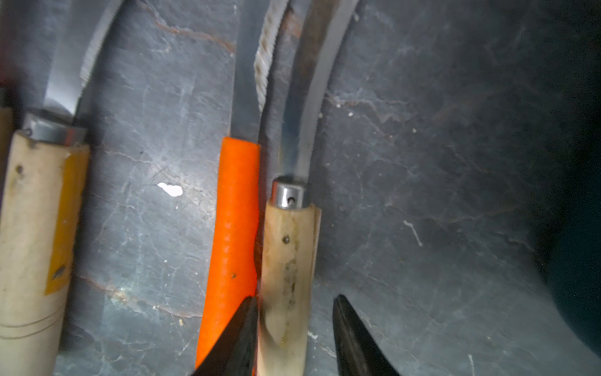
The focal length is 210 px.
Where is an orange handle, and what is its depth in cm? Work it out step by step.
Pixel: (232, 272)
Edges: (212, 252), (253, 257)
Size in pixels = √((253 - 212)² + (257 - 252)²) = 41 px
Actual size ≈ 1.8 cm
Distance = focal length × actual size / size in pixels = 210 × 1.8 / 41 = 9.2 cm
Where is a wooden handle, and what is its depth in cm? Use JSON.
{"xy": [291, 235], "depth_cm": 8.0}
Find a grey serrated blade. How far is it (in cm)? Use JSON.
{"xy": [90, 14], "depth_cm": 8.1}
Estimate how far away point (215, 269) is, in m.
0.091
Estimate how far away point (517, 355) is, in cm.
11.3
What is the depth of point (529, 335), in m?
0.110
